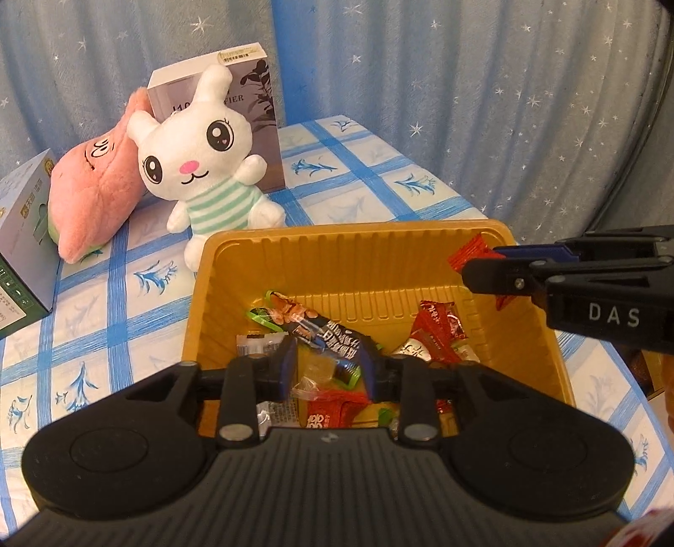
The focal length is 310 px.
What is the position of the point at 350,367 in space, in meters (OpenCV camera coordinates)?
(0.016, 0.077, 0.230)

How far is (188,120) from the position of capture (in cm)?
24.6

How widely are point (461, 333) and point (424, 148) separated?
1.718ft

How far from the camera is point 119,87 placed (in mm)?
419

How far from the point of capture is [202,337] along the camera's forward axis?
0.203 metres

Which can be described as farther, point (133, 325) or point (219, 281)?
point (133, 325)

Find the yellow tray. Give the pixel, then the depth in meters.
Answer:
(350, 253), 0.266 meters

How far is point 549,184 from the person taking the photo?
85.2 centimetres

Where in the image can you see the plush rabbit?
(202, 152)

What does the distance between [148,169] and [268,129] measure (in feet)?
0.485

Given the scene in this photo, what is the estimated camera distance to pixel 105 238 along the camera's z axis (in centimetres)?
33.2

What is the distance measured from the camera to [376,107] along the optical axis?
1.846ft

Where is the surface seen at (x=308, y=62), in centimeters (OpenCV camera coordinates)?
(-3.7, -37.5, 49.1)

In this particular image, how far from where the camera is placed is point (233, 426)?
0.062 m

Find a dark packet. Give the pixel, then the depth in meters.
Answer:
(333, 337), 0.244 meters

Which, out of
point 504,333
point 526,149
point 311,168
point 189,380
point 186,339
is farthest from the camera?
point 526,149

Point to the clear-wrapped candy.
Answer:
(318, 368)

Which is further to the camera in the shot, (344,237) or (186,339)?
(344,237)

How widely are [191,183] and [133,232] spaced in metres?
0.176

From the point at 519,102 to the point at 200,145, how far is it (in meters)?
0.755

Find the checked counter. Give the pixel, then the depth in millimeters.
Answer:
(127, 295), 301 millimeters

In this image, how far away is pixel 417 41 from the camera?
1.510 feet
